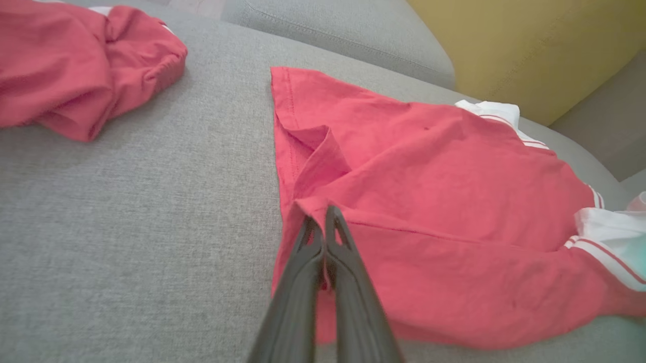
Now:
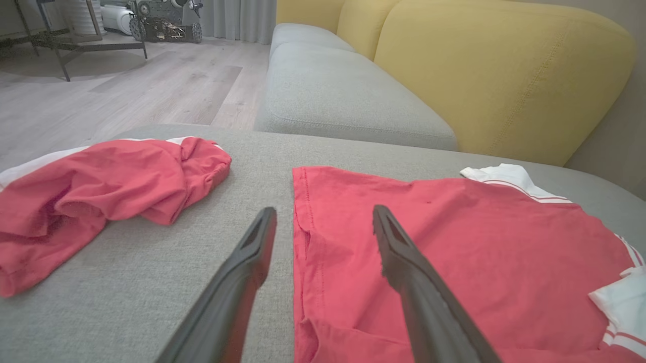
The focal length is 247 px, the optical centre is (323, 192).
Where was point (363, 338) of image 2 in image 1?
hidden
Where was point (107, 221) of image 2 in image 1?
out of view
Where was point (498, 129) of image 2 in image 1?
[502, 76]
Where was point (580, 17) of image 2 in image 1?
out of view
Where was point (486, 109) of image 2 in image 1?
[496, 49]
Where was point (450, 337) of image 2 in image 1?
on the gripper
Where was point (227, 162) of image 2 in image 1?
[180, 55]
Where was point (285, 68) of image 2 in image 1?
out of view
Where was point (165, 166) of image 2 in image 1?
[77, 45]
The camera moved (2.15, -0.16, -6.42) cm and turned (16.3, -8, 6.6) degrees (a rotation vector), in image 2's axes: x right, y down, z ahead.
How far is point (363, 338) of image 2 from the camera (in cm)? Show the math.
In image 1: hidden, so can't triangulate
Depth by eye ~ 16.5 cm
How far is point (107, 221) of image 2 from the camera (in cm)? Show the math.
In image 1: out of view, so can't triangulate
Depth by eye ~ 22.8 cm
